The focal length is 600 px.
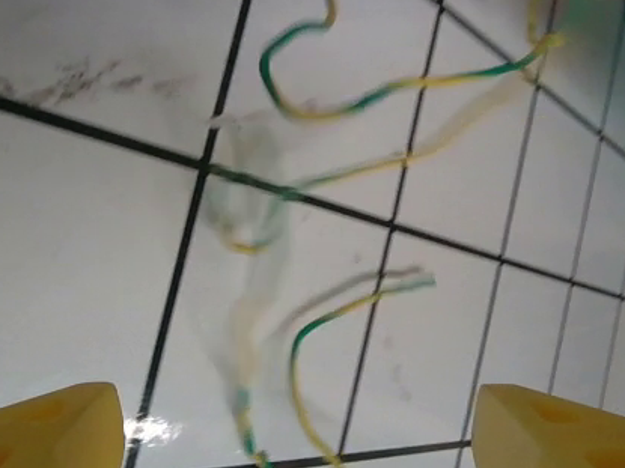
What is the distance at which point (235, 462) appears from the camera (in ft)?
0.70

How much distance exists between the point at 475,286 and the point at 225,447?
16.0cm

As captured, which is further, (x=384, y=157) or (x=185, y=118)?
(x=384, y=157)

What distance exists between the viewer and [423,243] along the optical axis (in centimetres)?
27.6

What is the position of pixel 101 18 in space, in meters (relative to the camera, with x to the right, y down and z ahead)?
(-0.057, -0.058, 0.156)

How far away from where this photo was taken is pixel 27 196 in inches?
5.90

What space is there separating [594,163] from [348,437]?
10.18 inches

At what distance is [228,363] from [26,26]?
0.401 ft

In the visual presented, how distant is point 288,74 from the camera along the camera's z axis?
0.20m

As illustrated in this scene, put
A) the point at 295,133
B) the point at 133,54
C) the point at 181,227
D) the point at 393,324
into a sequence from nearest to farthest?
1. the point at 133,54
2. the point at 181,227
3. the point at 295,133
4. the point at 393,324

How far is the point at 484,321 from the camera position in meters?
0.32

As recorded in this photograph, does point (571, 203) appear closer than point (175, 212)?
No

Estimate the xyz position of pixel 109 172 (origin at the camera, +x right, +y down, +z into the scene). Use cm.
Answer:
(-5.7, -1.7, 16.4)

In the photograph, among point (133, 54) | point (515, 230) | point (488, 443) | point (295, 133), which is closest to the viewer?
point (488, 443)

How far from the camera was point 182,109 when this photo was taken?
17.8cm

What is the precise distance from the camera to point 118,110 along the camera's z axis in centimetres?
16.3

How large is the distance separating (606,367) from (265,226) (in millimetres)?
367

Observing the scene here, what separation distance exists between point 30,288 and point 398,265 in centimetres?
15.6

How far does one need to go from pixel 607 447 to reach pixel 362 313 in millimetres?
179

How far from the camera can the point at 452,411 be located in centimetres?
31.4

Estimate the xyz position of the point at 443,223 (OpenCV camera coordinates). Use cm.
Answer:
(6.2, -0.5, 28.4)

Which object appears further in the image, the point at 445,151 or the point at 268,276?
the point at 445,151

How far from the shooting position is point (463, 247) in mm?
299
